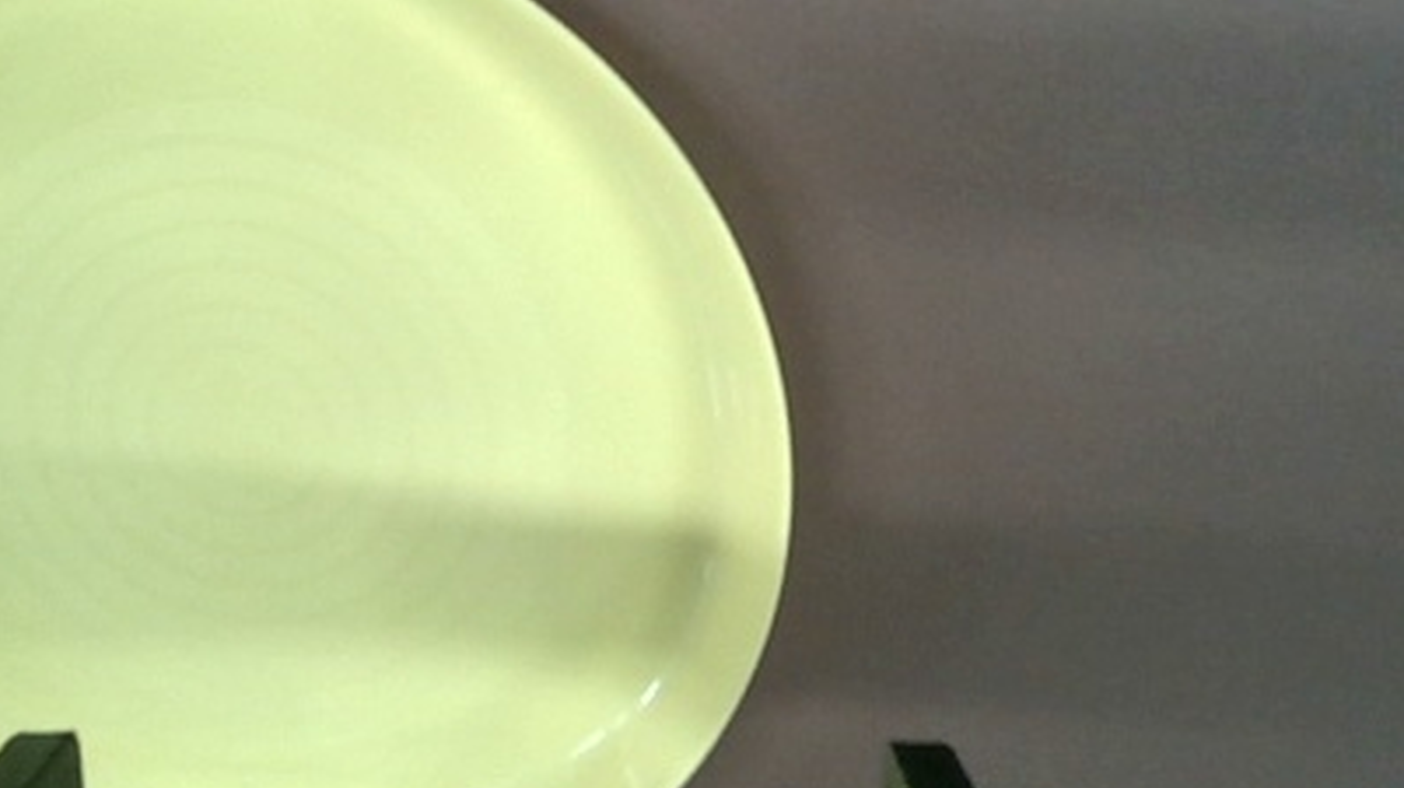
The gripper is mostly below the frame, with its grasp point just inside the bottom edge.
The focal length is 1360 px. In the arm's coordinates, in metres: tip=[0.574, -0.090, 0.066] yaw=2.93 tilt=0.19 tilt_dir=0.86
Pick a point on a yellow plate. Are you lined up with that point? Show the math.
Yellow plate: pixel (194, 337)
Spot straight below the gripper: (552, 533)
Error right in the picture ≈ -0.058 m
Error up in the picture ≈ 0.033 m
Picture right, in the arm's axes = (cos(yaw), sin(yaw)) = (cos(2.93), sin(2.93)) = (-0.978, 0.210)
Picture up, in the arm's axes = (-sin(yaw), cos(yaw)) = (-0.210, -0.978)
Move = error right × picture right + error up × picture up = -0.058 × (-0.978, 0.210) + 0.033 × (-0.210, -0.978) = (0.050, -0.044) m
Target = tip + move = (0.574, -0.090) + (0.050, -0.044) = (0.624, -0.134) m
Length of the move = √(0.050² + (-0.044)²) = 0.067 m
Lined up (within 0.02 m)? 0.067 ≥ 0.02, so no
